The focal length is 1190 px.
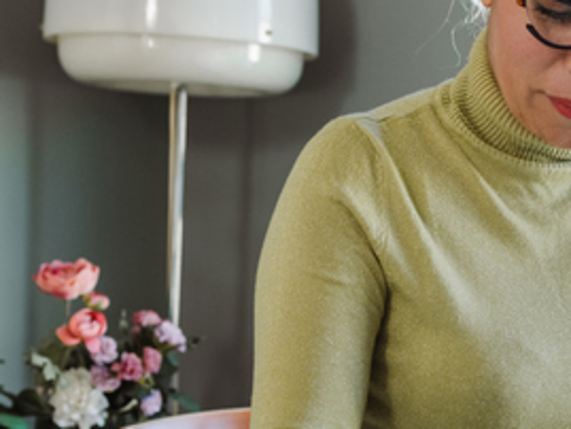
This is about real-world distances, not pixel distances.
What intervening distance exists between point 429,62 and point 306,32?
0.24m

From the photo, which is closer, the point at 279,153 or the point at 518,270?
the point at 518,270

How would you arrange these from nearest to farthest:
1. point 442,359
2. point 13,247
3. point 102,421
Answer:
point 442,359, point 102,421, point 13,247

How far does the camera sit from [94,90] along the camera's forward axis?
2378mm

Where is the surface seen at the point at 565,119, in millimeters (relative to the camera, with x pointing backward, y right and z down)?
(-1094, 260, -88)

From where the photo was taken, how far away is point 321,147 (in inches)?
43.9

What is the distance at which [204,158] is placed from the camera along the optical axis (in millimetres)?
2495

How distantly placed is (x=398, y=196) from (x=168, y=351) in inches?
37.9

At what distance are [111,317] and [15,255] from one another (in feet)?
0.95

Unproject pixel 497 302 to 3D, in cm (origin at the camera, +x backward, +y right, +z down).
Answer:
(-109, 20, 8)

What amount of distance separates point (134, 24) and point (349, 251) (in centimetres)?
99

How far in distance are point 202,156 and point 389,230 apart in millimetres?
1456

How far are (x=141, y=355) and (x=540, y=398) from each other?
3.24 ft

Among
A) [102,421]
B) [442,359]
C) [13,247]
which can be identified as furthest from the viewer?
[13,247]

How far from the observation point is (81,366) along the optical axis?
6.07 feet

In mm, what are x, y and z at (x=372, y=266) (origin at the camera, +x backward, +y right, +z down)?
(-1057, 78, 46)

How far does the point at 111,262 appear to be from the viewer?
2.43m

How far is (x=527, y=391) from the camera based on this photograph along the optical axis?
41.8 inches

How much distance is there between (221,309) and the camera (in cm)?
247

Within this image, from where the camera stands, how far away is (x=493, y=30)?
3.73 ft

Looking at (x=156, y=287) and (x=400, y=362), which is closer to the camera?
(x=400, y=362)

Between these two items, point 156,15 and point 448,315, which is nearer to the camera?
point 448,315

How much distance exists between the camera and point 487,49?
1174 millimetres
